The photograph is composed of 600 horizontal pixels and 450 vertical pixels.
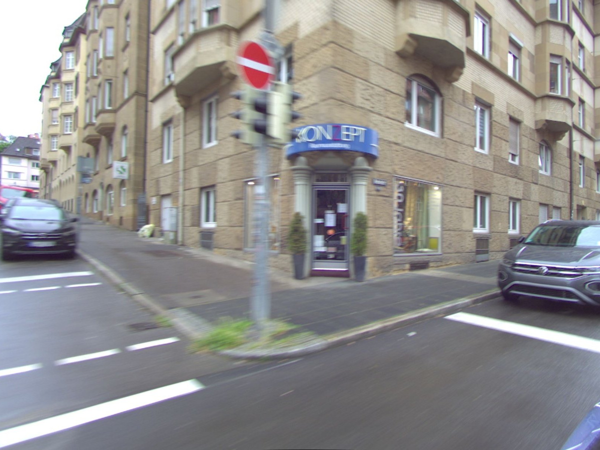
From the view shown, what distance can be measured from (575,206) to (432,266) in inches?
544

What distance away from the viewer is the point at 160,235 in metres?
16.8

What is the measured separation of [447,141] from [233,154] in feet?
21.9

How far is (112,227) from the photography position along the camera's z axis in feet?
73.0

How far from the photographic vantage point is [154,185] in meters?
17.6

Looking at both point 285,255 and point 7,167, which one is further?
point 7,167

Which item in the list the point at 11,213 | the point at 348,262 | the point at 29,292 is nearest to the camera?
the point at 29,292

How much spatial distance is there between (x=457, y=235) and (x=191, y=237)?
9.46 m

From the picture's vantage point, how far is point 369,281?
8348 mm

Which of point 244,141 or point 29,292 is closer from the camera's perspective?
point 244,141

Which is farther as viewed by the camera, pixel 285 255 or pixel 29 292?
pixel 285 255

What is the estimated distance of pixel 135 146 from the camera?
67.1ft

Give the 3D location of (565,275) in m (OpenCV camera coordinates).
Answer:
(4.32, 0.79, 5.97)

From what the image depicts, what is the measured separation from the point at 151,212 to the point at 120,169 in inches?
182

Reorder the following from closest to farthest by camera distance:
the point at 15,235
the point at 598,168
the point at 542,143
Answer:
the point at 15,235
the point at 542,143
the point at 598,168

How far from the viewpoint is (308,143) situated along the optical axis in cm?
829

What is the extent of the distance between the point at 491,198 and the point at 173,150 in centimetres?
1270

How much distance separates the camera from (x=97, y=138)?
2681 cm

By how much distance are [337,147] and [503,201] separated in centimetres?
896

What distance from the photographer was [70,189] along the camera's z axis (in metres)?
36.3

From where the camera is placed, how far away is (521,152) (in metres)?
15.4

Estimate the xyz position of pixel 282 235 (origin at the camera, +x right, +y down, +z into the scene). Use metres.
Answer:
(-0.45, 0.26, 9.64)

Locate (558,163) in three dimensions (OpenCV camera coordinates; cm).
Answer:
(1268, -292, 1795)
